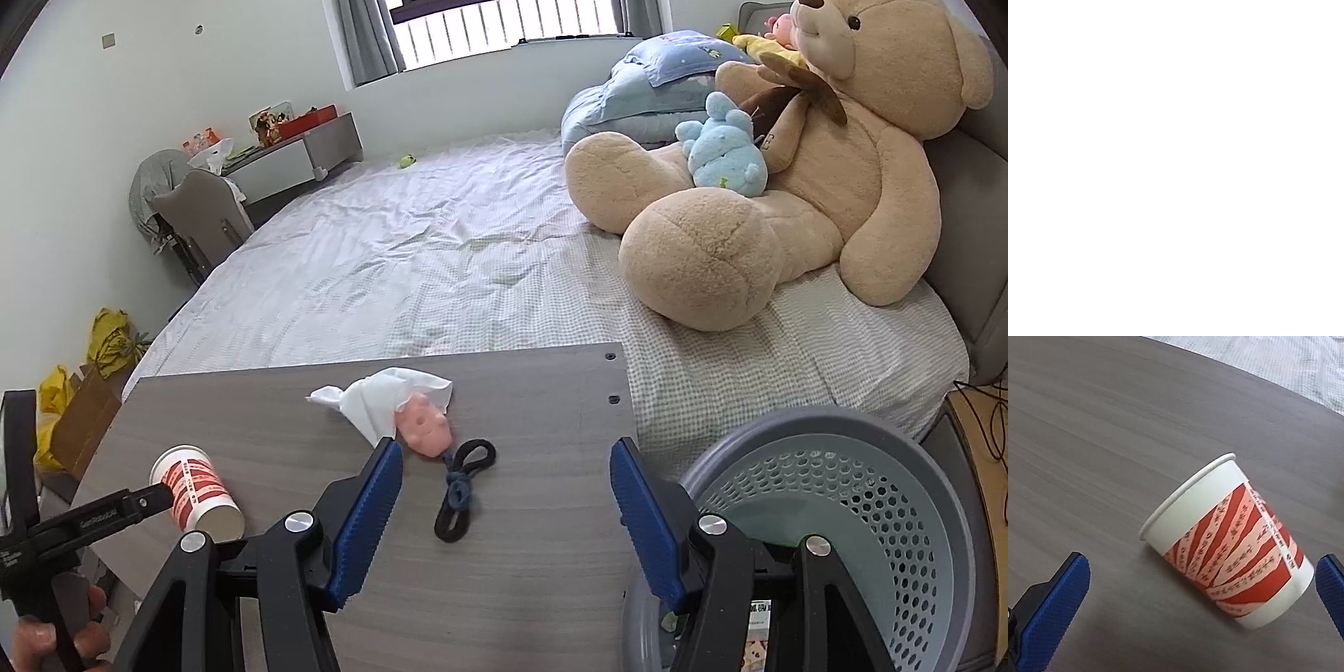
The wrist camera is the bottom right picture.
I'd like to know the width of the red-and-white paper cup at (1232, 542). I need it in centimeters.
About 5.6 centimeters.
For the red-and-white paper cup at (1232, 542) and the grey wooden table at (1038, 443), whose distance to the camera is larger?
The grey wooden table.
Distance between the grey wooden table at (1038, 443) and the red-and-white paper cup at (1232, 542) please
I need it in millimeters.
About 179 millimeters.
